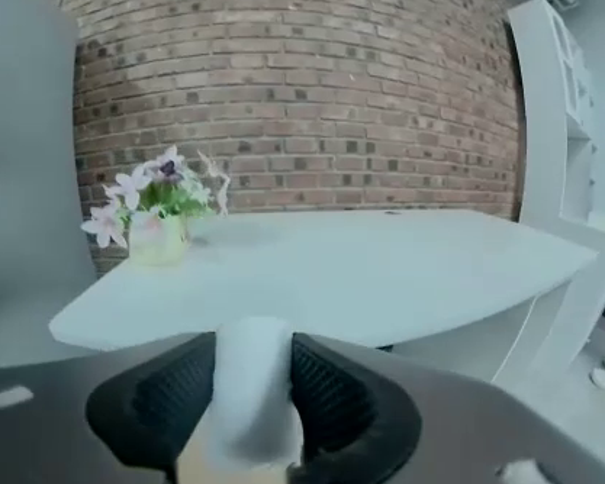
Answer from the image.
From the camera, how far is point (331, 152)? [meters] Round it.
approx. 0.73 meters
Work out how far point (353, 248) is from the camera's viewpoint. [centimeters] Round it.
approx. 45 centimeters
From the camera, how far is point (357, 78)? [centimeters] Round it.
approx. 67 centimeters
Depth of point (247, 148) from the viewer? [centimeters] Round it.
approx. 66 centimeters
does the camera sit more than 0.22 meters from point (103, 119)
yes
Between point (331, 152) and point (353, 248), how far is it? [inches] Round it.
approx. 17 inches
